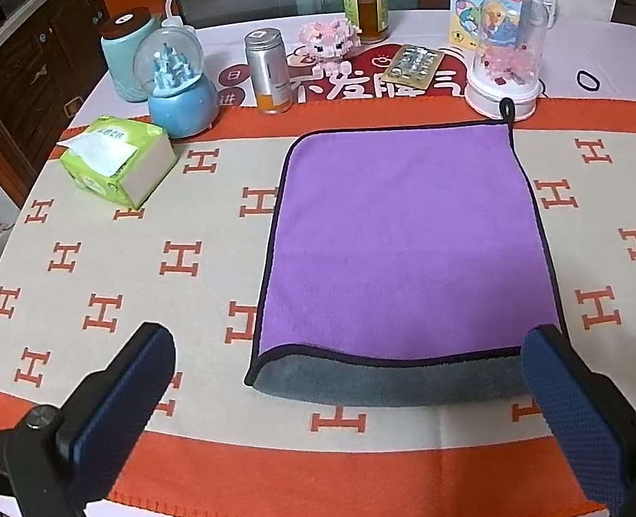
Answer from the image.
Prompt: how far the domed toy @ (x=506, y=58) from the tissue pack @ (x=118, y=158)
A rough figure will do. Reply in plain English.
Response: Measured in 3D, the distance from the domed toy @ (x=506, y=58) to the tissue pack @ (x=118, y=158) is 50 centimeters.

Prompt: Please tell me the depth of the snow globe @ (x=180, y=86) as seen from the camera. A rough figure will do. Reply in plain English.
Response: From the lens, the snow globe @ (x=180, y=86) is about 51 centimeters away.

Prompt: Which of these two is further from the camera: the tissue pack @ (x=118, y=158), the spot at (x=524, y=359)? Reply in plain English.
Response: Given the tissue pack @ (x=118, y=158) and the spot at (x=524, y=359), the farther one from the lens is the tissue pack @ (x=118, y=158).

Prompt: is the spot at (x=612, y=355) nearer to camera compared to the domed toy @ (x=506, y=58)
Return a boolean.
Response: true

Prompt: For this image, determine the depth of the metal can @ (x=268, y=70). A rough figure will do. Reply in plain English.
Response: The metal can @ (x=268, y=70) sits 51 centimeters from the camera.

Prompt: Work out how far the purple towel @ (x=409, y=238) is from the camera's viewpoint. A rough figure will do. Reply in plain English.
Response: The purple towel @ (x=409, y=238) lies at roughly 43 centimeters from the camera.

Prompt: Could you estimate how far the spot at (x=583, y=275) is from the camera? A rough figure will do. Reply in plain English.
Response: The camera sees the spot at (x=583, y=275) at a depth of 38 centimeters.

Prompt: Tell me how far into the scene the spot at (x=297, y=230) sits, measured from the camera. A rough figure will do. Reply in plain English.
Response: The distance between the camera and the spot at (x=297, y=230) comes out to 45 centimeters.

